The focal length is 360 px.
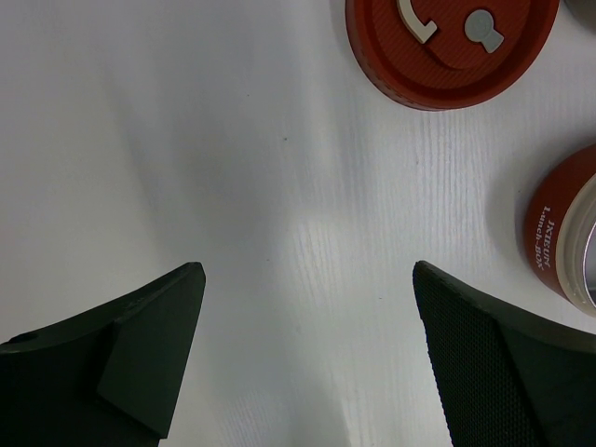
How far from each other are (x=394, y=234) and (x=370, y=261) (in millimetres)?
25

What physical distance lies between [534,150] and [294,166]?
158 mm

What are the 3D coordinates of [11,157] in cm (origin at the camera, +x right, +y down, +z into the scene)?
(-17.4, -4.0, 21.5)

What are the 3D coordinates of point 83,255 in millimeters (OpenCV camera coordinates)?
(-143, 20, 235)

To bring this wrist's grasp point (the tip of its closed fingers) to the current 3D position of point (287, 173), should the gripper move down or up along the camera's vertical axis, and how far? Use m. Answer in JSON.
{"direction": "up", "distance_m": 0.051}

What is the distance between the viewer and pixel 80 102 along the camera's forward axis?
209 millimetres

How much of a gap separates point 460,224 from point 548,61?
0.370 ft

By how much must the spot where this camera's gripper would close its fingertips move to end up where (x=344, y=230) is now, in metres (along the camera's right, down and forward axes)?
(0.027, -0.015, 0.094)

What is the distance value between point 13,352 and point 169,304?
0.06m

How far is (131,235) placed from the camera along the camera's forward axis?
9.18 inches

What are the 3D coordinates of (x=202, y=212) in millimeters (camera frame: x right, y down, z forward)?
(-64, -7, 233)

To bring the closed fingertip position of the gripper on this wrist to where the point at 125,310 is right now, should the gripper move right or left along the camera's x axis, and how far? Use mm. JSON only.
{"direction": "left", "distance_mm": 47}

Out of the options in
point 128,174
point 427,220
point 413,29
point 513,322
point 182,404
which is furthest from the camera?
point 182,404

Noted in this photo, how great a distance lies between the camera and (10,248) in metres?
0.23

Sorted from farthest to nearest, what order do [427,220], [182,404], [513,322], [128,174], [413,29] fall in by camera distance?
1. [182,404]
2. [427,220]
3. [128,174]
4. [413,29]
5. [513,322]

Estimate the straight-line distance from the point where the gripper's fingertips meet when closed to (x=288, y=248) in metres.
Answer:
0.10

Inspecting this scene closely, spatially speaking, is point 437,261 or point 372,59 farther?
point 437,261

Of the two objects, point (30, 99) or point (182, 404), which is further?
point (182, 404)

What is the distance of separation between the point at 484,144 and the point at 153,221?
0.22 meters

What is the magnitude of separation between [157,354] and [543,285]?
10.78 inches

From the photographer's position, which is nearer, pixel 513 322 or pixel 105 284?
pixel 513 322

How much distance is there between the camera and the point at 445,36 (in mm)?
198

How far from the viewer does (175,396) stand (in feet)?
0.40

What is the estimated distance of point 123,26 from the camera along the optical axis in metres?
0.20

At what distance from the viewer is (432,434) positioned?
30.1cm

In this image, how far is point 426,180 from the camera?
0.24 m

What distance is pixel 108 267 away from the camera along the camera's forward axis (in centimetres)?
23.8
